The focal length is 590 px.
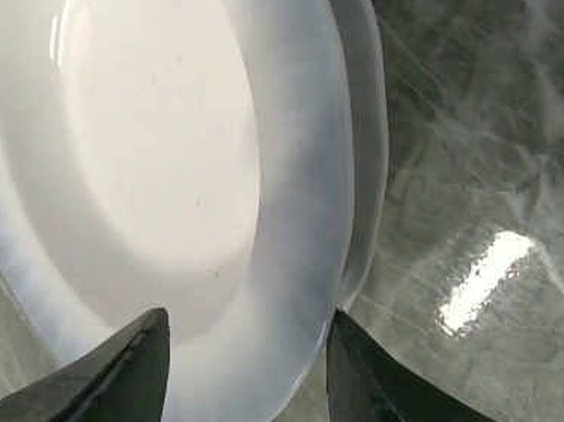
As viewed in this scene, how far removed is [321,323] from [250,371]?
3.6cm

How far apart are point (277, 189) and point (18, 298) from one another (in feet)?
0.534

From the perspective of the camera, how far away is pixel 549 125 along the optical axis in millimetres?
156

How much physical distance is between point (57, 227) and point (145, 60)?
84mm

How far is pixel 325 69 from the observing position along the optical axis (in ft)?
0.420

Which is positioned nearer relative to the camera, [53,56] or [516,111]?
[516,111]

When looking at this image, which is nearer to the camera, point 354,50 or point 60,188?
point 354,50

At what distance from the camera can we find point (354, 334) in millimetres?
121

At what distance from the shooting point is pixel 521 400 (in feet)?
0.600

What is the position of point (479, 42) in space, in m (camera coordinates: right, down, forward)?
(0.052, -0.044, 0.160)

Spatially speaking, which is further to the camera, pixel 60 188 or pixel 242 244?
pixel 60 188

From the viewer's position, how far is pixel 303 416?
24.6 cm

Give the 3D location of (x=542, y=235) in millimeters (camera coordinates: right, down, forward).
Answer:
(72, 7, 165)

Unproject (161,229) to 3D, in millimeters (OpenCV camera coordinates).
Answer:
(-49, 7, 237)

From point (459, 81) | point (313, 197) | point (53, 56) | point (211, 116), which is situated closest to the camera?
point (313, 197)

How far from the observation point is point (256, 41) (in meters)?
0.137

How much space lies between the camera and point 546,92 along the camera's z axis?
6.06 inches

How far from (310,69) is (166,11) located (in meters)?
0.093

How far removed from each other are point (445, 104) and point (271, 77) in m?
0.059

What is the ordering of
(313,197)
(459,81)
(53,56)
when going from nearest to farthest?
(313,197), (459,81), (53,56)

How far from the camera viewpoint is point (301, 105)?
0.135 meters

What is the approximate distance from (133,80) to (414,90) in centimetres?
10.6

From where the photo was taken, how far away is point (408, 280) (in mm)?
195
